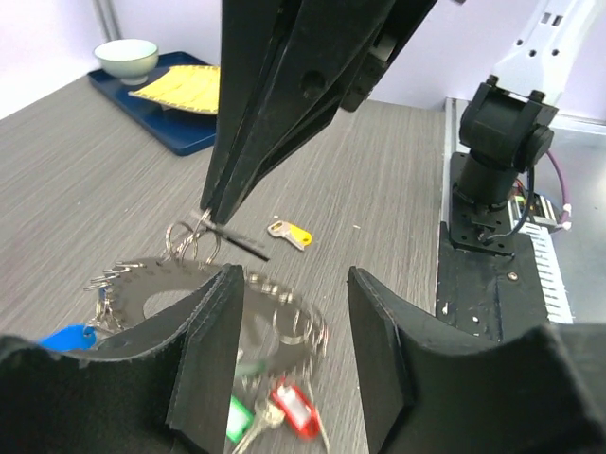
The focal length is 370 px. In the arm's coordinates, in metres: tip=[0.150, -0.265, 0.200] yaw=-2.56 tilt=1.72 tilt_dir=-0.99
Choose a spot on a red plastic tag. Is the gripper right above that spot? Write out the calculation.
Red plastic tag: pixel (289, 397)
Where the gripper would land: (296, 439)
Offset right in the picture ≈ -0.006 m
Offset up in the picture ≈ 0.029 m
Picture right, in the arm's axes = (cos(yaw), sin(yaw)) = (cos(-2.56), sin(-2.56)) = (-0.836, -0.549)
Picture up, in the arm's axes = (-sin(yaw), cos(yaw)) = (0.549, -0.836)
Move = offset right × picture right + offset up × picture up = -0.006 × (-0.836, -0.549) + 0.029 × (0.549, -0.836) = (0.021, -0.021) m
Target = tip + move = (0.150, -0.265) + (0.021, -0.021) = (0.171, -0.286) m
Length of the move = √(0.021² + (-0.021)²) = 0.030 m
Lined up (within 0.02 m)? 0.030 ≥ 0.02, so no
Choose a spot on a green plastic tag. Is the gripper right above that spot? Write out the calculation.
Green plastic tag: pixel (240, 418)
Where the gripper would land: (296, 439)
Offset right in the picture ≈ -0.042 m
Offset up in the picture ≈ 0.013 m
Picture right, in the arm's axes = (cos(yaw), sin(yaw)) = (cos(-2.56), sin(-2.56)) = (-0.836, -0.549)
Picture up, in the arm's axes = (-sin(yaw), cos(yaw)) = (0.549, -0.836)
Move = offset right × picture right + offset up × picture up = -0.042 × (-0.836, -0.549) + 0.013 × (0.549, -0.836) = (0.042, 0.012) m
Target = tip + move = (0.150, -0.265) + (0.042, 0.012) = (0.192, -0.253) m
Length of the move = √(0.042² + 0.012²) = 0.044 m
Lined up (within 0.02 m)? 0.044 ≥ 0.02, so no
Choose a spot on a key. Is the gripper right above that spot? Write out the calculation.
Key: pixel (268, 415)
Where the gripper would land: (296, 439)
Offset right in the picture ≈ -0.021 m
Offset up in the picture ≈ 0.017 m
Picture right, in the arm's axes = (cos(yaw), sin(yaw)) = (cos(-2.56), sin(-2.56)) = (-0.836, -0.549)
Picture up, in the arm's axes = (-sin(yaw), cos(yaw)) = (0.549, -0.836)
Move = offset right × picture right + offset up × picture up = -0.021 × (-0.836, -0.549) + 0.017 × (0.549, -0.836) = (0.027, -0.003) m
Target = tip + move = (0.150, -0.265) + (0.027, -0.003) = (0.177, -0.268) m
Length of the move = √(0.027² + (-0.003)²) = 0.027 m
Lined up (within 0.02 m)? 0.027 ≥ 0.02, so no
